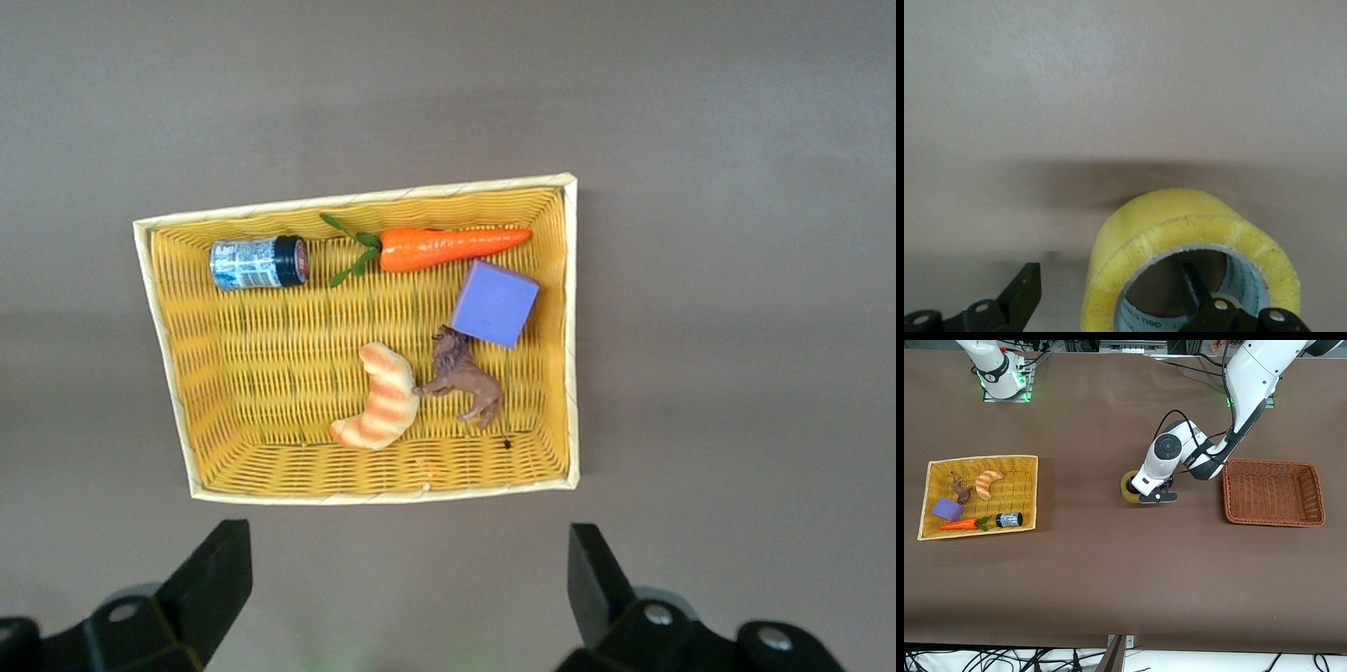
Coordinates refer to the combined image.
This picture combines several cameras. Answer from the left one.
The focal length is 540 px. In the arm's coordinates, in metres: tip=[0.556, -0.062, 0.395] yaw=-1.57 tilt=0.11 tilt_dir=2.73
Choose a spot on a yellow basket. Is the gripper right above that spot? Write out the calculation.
Yellow basket: at (168, 351)
Where the gripper would land: (452, 324)
Error right in the picture ≈ -0.267 m
Error up in the picture ≈ -0.026 m
Picture right, in the arm's axes = (cos(yaw), sin(yaw)) = (cos(-1.57), sin(-1.57)) = (0.001, -1.000)
Picture up, in the arm's axes = (-sin(yaw), cos(yaw)) = (1.000, 0.001)
Move = error right × picture right + error up × picture up = -0.267 × (0.001, -1.000) + (-0.026) × (1.000, 0.001) = (-0.026, 0.267) m
New position = tip + move = (0.556, -0.062) + (-0.026, 0.267) = (0.530, 0.205) m
Length of the move = √((-0.026)² + 0.267²) = 0.268 m
Lined up (within 0.02 m)? 0.268 ≥ 0.02, so no
